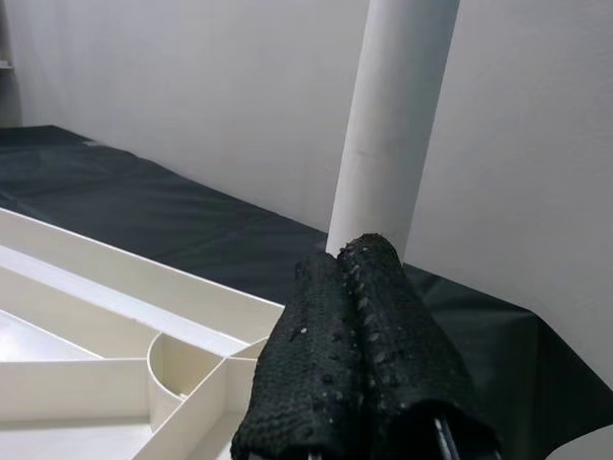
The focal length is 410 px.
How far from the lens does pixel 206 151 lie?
2.566ft

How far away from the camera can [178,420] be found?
17.4cm

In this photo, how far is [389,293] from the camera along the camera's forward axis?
6.9 centimetres

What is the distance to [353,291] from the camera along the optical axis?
75mm

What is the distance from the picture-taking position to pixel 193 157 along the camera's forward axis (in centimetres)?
79.8

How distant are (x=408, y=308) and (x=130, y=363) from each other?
0.178m

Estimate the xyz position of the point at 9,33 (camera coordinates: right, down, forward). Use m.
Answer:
(-0.694, -0.459, 0.977)

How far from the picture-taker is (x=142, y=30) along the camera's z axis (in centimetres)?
78.1

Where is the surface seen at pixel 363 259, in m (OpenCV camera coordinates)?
(0.011, 0.006, 0.082)

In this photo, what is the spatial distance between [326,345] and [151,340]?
194 mm

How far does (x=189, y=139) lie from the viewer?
0.792m

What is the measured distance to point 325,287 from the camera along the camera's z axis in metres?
0.075

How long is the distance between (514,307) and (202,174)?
1.894ft

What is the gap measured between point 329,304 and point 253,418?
0.84 inches

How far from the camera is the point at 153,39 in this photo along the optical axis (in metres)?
0.776

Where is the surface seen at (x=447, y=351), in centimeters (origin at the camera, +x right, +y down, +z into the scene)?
(2.1, 1.8, 6.1)
